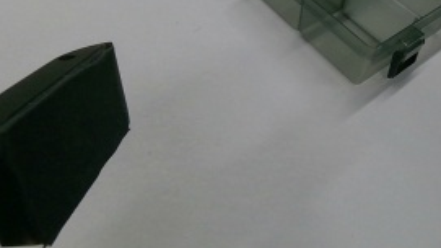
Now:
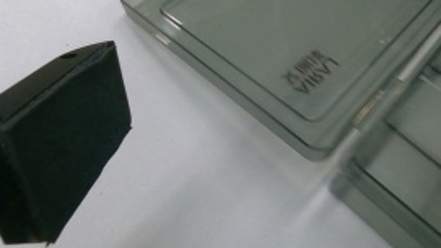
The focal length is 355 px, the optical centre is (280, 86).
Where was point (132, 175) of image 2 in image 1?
out of view
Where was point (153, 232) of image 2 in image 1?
out of view
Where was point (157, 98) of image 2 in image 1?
out of view
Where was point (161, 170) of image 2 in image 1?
out of view
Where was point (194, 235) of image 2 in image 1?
out of view
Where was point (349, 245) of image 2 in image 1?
[260, 13]
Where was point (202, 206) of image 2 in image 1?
out of view
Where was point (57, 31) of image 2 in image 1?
out of view
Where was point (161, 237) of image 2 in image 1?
out of view
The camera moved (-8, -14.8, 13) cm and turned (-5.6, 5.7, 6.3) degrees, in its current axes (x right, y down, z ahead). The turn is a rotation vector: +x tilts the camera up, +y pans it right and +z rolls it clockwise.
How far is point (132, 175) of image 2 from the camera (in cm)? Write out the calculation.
In image 1: out of view, so can't triangulate
Estimated depth ~ 14.9 cm
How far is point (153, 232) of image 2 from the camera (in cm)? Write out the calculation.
In image 1: out of view, so can't triangulate
Estimated depth ~ 13.9 cm
